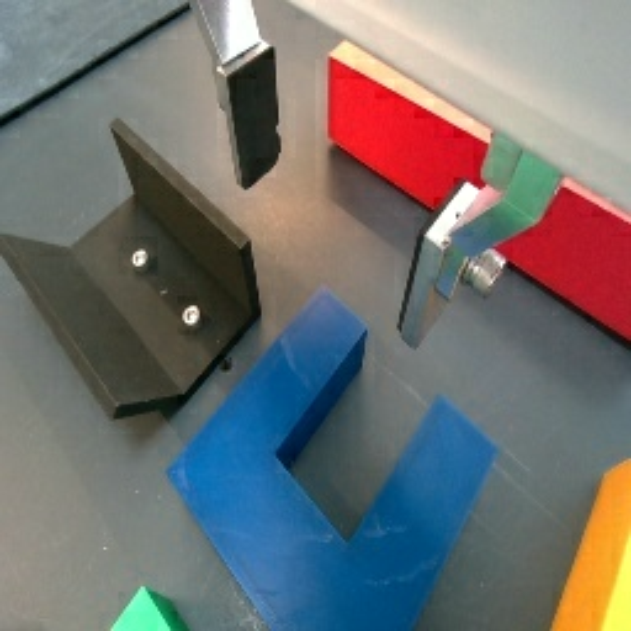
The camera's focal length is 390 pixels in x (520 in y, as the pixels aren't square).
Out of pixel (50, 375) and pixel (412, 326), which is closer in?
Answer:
pixel (412, 326)
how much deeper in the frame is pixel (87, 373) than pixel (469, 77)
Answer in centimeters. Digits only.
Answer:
11.1
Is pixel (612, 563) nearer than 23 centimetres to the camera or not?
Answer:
yes
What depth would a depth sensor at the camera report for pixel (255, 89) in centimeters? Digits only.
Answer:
16.2
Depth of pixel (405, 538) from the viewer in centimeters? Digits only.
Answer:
14.7
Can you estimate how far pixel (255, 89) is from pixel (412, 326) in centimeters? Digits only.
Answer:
9.9
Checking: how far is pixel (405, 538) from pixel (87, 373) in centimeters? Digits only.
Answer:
14.7
